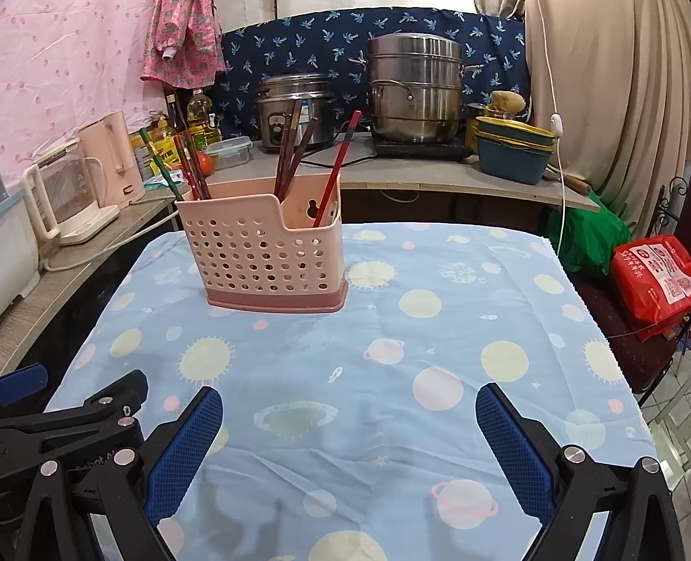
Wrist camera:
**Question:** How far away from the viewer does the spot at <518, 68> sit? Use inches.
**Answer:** 32.2 in

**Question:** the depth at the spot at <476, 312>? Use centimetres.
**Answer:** 34.9 cm

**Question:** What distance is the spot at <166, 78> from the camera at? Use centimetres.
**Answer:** 86.0 cm

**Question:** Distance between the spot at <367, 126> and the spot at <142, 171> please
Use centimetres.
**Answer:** 85.8 cm

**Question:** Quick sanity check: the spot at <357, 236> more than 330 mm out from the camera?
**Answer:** Yep

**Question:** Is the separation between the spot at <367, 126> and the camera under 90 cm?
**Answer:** Nope

